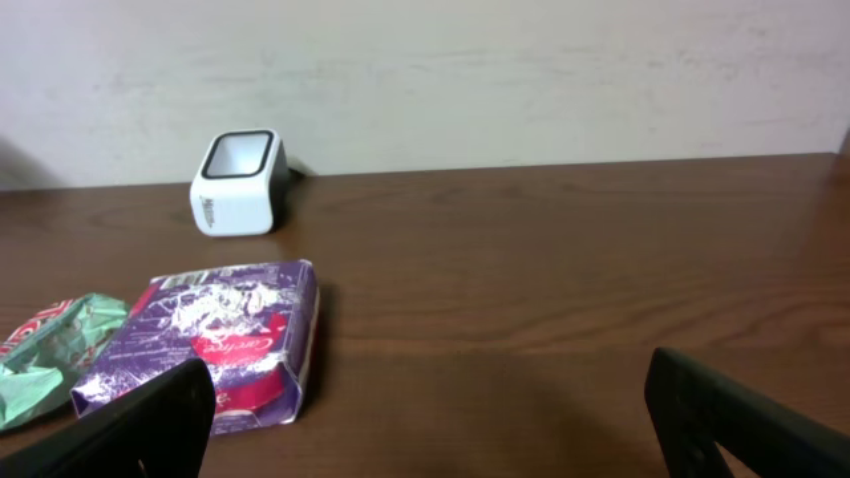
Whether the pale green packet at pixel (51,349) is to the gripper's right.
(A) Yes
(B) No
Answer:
B
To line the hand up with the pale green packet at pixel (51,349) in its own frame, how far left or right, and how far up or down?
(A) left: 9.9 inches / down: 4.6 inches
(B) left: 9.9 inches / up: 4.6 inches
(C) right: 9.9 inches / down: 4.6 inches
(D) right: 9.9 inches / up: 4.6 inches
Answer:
A
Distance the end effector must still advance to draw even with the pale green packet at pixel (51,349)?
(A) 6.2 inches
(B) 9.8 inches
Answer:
A
